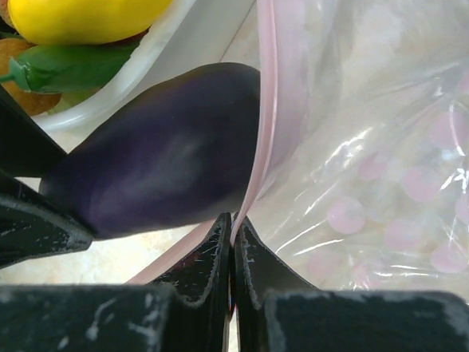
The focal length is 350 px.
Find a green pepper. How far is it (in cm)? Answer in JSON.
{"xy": [51, 69], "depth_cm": 20.6}
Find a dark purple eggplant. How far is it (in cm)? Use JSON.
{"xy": [154, 176], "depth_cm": 15.0}
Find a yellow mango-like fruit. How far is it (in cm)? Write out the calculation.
Location: (67, 10)
Edges: (8, 11), (163, 11)
Size in pixels = 163 - 8 = 155 px
Physical size ≈ 9.8 cm
Distance from the camera = focal length * physical size / size in pixels = 350 * 9.8 / 155 = 22.1 cm
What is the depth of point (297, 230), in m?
0.323
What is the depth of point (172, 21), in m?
0.242
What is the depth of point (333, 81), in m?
0.336
